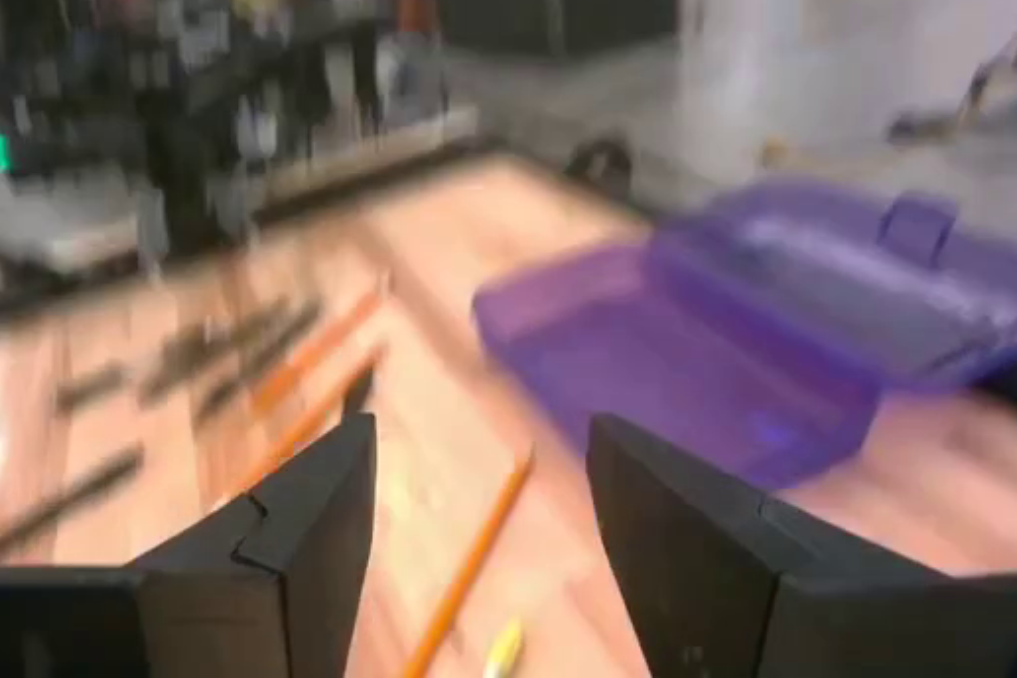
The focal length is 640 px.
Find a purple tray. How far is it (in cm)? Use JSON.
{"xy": [606, 343], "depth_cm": 42.8}
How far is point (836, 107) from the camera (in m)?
2.82
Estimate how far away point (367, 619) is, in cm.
29.7
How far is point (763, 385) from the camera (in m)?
0.36
